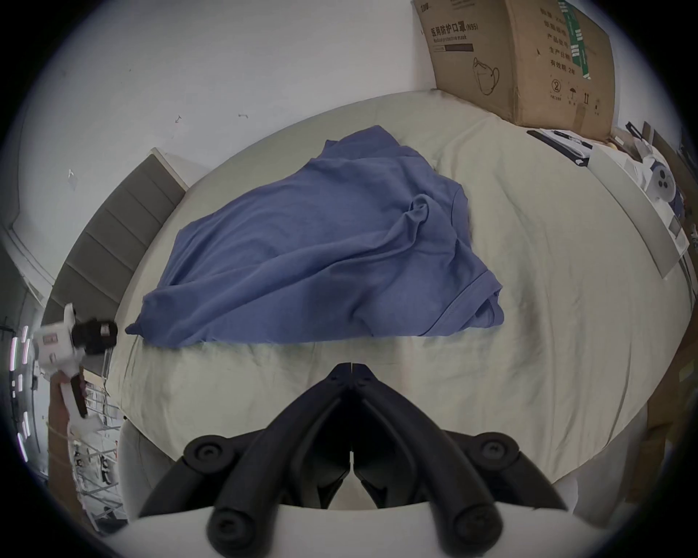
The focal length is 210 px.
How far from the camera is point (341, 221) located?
0.256 metres

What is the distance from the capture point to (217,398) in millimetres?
187

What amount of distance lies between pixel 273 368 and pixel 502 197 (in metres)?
0.336

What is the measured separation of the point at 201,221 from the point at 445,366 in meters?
0.573

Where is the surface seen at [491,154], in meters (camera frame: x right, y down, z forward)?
(0.242, -0.212, 0.254)

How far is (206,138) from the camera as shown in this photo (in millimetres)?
759

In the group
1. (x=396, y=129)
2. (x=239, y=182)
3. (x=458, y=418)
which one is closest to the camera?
(x=458, y=418)

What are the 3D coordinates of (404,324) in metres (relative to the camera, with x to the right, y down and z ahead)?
(0.044, 0.035, 0.157)

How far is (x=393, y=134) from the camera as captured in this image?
0.370 metres

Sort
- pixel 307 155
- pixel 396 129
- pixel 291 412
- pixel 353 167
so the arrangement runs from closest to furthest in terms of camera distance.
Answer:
pixel 291 412 < pixel 353 167 < pixel 396 129 < pixel 307 155

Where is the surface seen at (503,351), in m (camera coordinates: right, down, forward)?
(0.125, 0.058, 0.131)

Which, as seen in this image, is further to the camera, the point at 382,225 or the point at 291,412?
the point at 382,225

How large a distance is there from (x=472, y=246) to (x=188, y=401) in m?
0.403

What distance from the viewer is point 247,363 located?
198 millimetres

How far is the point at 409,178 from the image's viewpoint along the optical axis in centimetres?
24.6

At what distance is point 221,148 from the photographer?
2.712 feet

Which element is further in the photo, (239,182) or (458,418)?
(239,182)

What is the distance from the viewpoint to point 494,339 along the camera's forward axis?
139 mm

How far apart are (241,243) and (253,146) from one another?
0.804m

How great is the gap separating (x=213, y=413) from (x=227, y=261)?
223 millimetres

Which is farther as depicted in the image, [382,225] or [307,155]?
[307,155]

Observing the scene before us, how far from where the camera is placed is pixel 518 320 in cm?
13.8

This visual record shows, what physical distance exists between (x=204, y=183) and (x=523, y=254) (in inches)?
45.64
